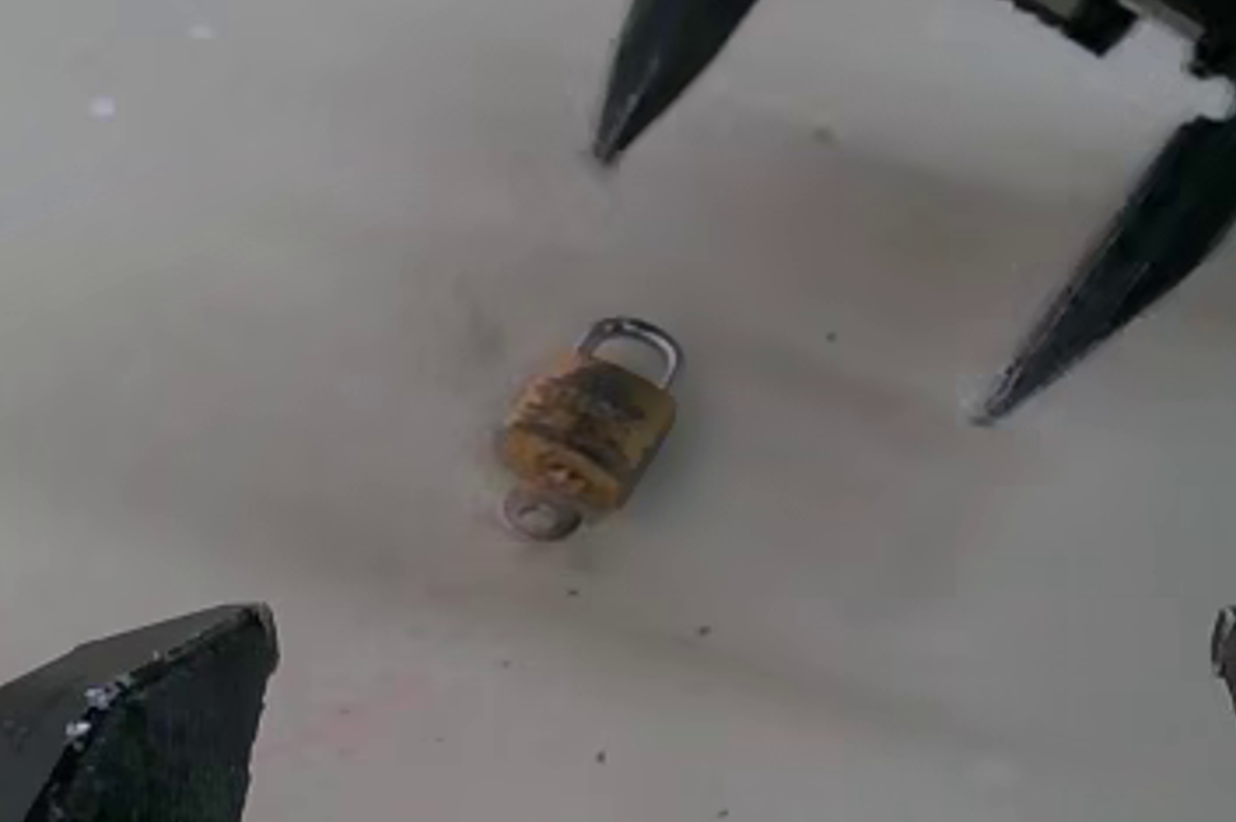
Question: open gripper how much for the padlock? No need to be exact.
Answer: 23 mm

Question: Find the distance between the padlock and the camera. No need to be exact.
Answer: 222 mm, roughly.

